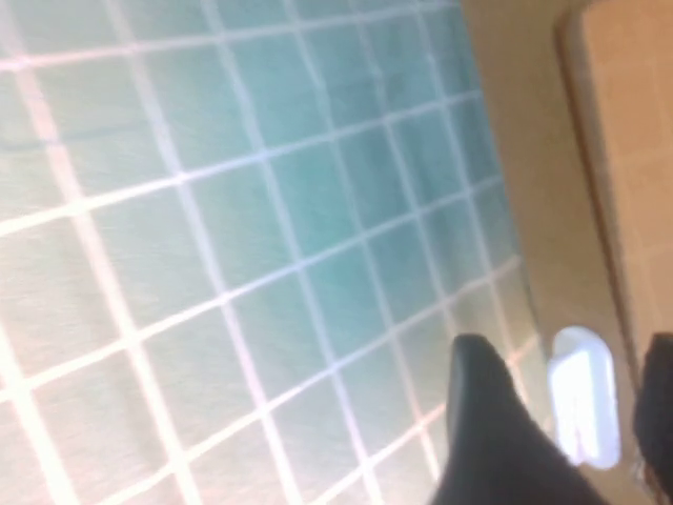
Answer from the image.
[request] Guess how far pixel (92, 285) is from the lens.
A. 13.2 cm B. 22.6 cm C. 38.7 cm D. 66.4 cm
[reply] B. 22.6 cm
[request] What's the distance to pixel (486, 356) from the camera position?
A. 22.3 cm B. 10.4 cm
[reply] B. 10.4 cm
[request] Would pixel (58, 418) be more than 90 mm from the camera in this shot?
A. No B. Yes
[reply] B. Yes
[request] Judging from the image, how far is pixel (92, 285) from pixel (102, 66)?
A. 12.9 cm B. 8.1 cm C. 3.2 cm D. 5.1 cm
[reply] B. 8.1 cm
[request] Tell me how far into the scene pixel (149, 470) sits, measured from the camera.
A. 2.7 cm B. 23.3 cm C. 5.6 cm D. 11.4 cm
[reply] B. 23.3 cm
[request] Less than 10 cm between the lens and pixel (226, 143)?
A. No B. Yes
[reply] A. No
